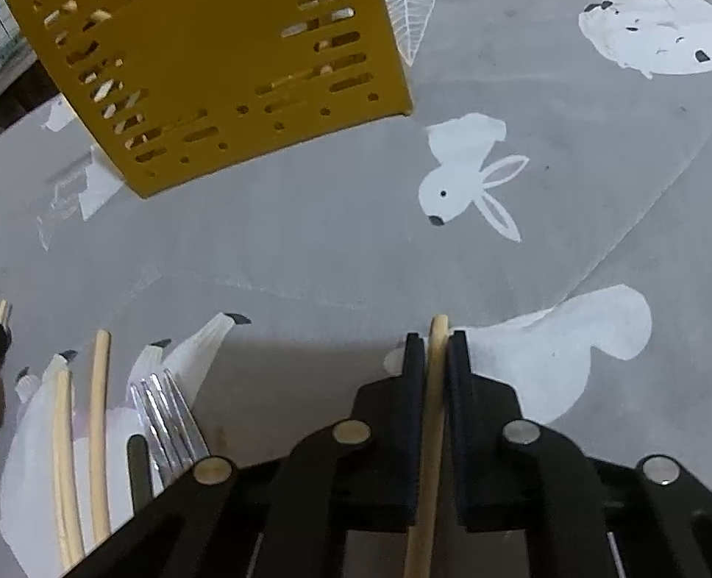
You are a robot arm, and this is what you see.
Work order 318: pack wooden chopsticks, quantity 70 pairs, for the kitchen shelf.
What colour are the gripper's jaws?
The gripper's jaws are black.
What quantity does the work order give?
The work order gives a quantity of 70 pairs.
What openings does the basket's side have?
The basket's side has rows of elongated slots and small round holes.
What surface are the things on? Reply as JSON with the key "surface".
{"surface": "grey cloth or sheet with white printed shapes"}
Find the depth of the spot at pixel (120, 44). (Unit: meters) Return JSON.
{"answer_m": 0.148}
